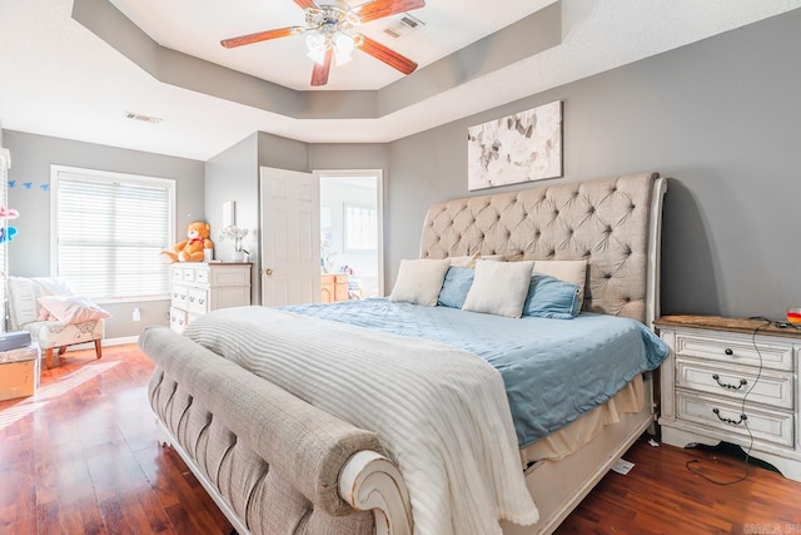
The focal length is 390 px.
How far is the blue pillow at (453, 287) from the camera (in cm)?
273.6
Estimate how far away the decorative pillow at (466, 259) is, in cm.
298.2
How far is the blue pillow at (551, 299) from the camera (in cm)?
229.1
